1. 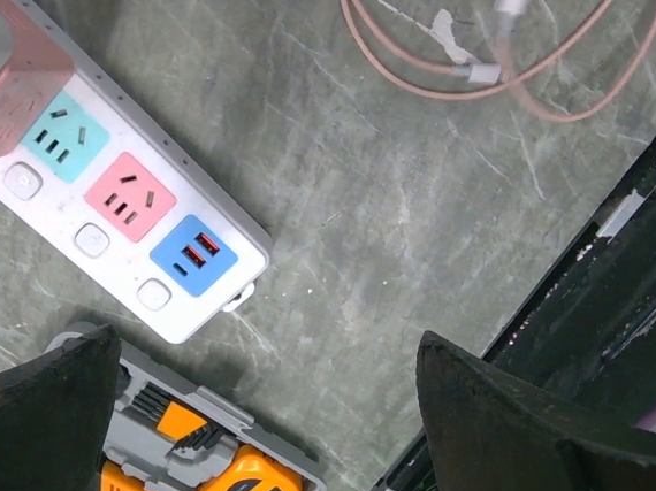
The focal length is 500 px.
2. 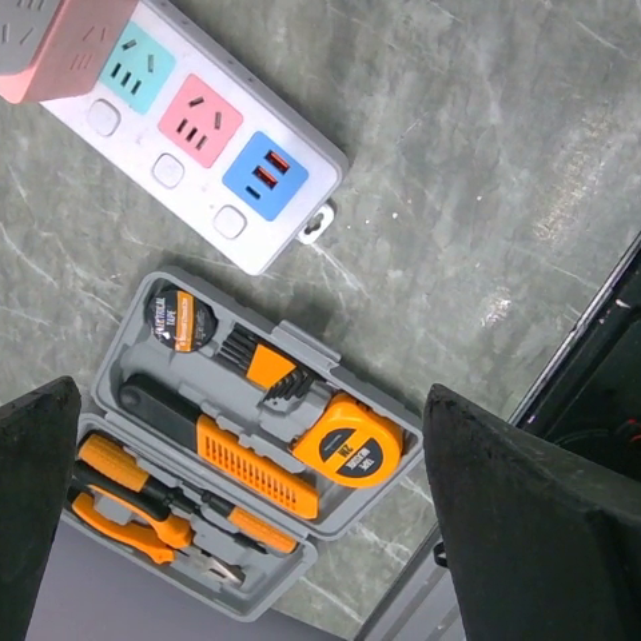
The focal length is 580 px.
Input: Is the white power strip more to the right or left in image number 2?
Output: Left
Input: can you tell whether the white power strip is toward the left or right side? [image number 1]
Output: Left
